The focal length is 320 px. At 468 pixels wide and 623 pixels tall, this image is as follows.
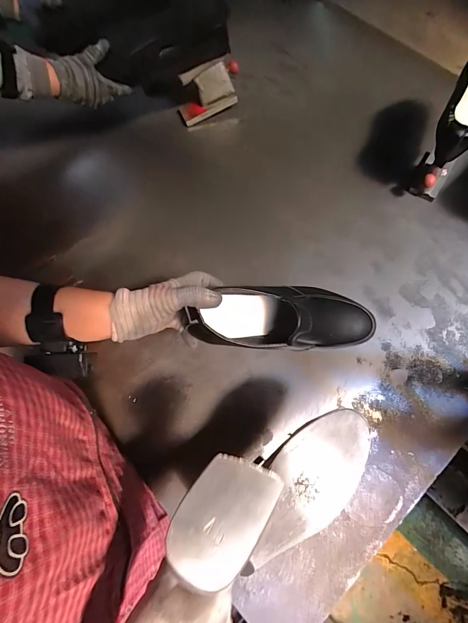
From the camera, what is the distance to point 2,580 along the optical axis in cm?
21.0

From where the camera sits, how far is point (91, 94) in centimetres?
66.7

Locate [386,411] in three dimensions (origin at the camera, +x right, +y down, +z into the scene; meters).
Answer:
(0.275, 0.180, 0.525)

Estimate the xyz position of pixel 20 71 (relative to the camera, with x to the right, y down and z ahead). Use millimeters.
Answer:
(-345, -398, 593)

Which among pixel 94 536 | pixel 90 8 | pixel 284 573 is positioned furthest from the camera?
pixel 90 8

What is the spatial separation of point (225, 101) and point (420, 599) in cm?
160.4

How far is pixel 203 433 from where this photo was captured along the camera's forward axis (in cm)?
55.1

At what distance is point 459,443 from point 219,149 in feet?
2.73

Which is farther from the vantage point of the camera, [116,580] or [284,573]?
[284,573]

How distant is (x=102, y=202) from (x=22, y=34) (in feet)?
1.19

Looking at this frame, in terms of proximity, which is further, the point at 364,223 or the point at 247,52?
the point at 247,52

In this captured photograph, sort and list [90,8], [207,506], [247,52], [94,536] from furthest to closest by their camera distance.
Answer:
[247,52]
[90,8]
[94,536]
[207,506]

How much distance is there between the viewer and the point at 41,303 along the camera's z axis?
37.0 cm

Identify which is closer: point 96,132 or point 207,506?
point 207,506

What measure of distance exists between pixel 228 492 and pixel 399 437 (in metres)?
0.39

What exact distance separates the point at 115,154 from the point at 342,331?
0.79 meters

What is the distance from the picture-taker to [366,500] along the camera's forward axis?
19.03 inches

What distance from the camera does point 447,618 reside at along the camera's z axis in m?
0.92

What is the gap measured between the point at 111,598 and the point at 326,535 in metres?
0.31

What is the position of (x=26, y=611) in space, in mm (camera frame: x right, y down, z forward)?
(-132, 197, 222)

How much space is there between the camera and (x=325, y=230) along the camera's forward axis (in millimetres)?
680

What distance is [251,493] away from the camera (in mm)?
259

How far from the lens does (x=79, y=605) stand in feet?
0.94
